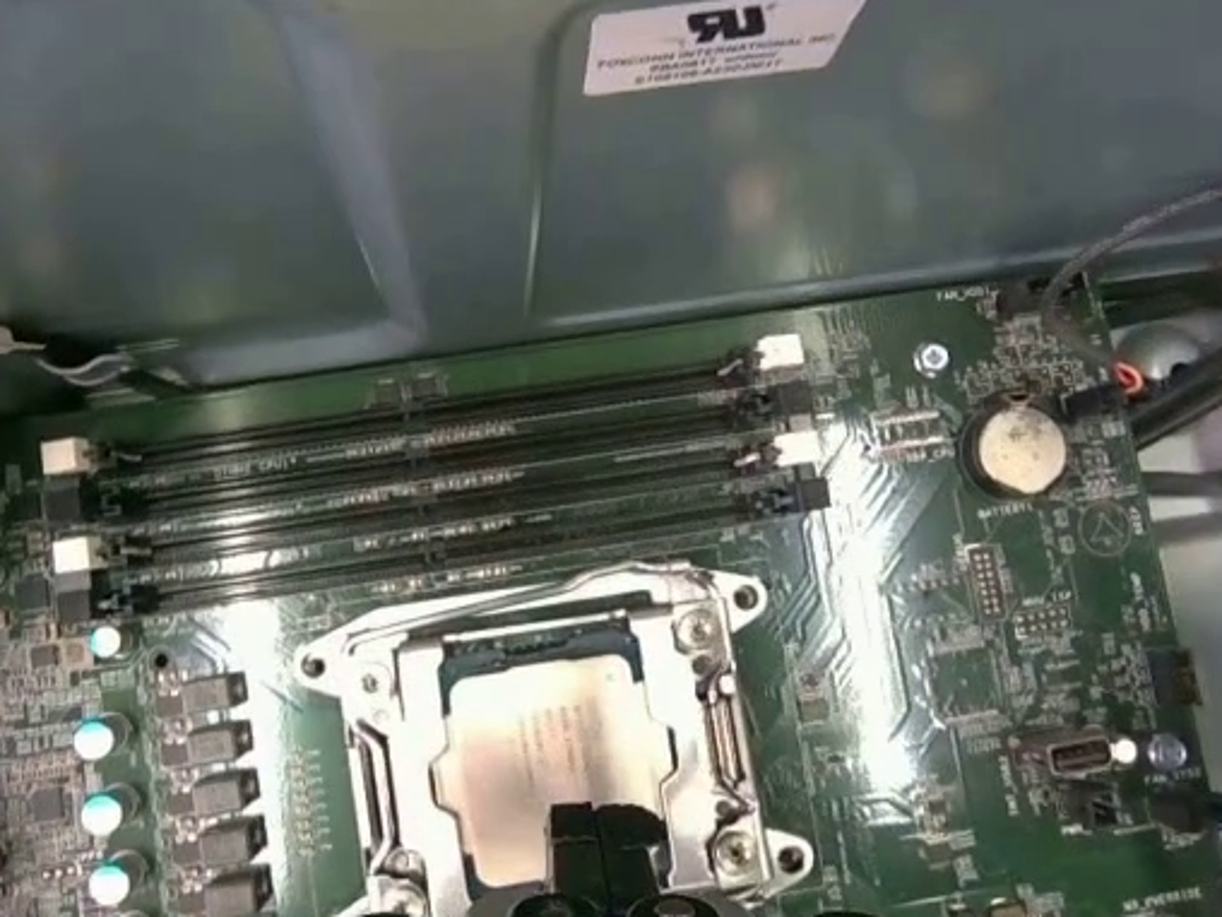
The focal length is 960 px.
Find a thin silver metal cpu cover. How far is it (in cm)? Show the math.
Pixel: (708, 737)
Edge pixels: (353, 785), (746, 725)
Apparent size = √((746 - 353)² + (785 - 725)²) = 398 px
Actual size ≈ 8.3 cm
Depth = focal length × actual size / apparent size = 960 × 8.3 / 398 = 20.0 cm
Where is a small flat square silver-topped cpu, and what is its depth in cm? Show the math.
Pixel: (549, 756)
Edge pixels: (353, 791), (747, 727)
Apparent size = √((747 - 353)² + (791 - 727)²) = 399 px
Actual size ≈ 8.3 cm
Depth = focal length × actual size / apparent size = 960 × 8.3 / 399 = 20.0 cm
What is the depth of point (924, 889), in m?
0.204
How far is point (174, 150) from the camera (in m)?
0.113
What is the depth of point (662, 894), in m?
0.121
